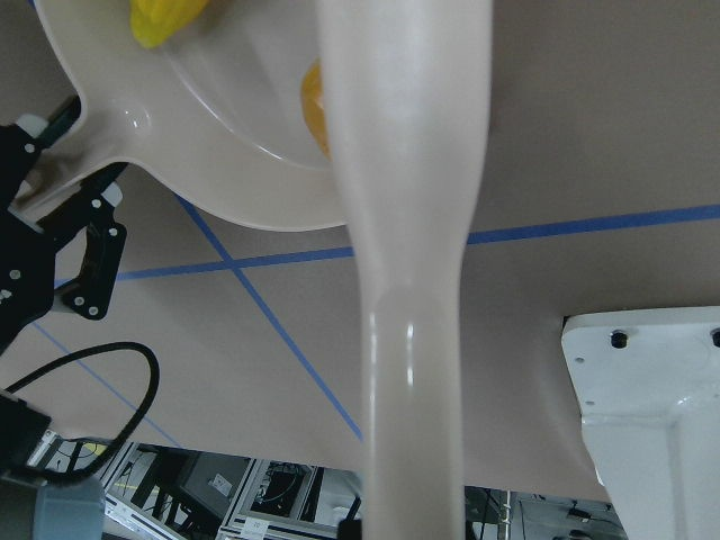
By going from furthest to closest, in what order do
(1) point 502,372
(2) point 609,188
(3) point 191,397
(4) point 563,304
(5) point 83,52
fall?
1. (3) point 191,397
2. (1) point 502,372
3. (4) point 563,304
4. (2) point 609,188
5. (5) point 83,52

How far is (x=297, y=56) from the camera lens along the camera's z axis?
0.29 metres

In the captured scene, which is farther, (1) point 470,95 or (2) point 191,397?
(2) point 191,397

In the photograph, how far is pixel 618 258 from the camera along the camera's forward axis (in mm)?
331

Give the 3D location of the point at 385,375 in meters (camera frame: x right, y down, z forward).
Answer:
(0.006, 0.026, 0.125)

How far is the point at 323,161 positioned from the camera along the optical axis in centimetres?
34.4

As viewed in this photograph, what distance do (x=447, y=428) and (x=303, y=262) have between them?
31.7 centimetres

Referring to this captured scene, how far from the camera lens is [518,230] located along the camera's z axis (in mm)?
338

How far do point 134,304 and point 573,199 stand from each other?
45.7 cm

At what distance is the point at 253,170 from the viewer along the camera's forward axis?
34.2 cm

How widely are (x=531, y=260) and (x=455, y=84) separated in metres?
0.23

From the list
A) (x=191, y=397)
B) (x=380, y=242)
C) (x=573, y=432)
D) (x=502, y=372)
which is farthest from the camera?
(x=191, y=397)

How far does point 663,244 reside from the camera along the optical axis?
12.35 inches

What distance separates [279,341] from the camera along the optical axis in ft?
1.74

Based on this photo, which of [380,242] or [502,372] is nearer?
[380,242]

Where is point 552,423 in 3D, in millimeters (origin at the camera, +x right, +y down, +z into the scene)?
(181, 146, 490)

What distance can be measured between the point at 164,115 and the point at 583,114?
0.24 m

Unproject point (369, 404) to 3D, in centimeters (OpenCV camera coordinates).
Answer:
(0.2, 3.3, 12.7)

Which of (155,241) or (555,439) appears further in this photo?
(555,439)

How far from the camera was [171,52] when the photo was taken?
31.3 cm

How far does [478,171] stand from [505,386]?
354mm

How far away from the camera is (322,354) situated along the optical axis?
524mm

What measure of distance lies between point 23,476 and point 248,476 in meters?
1.44
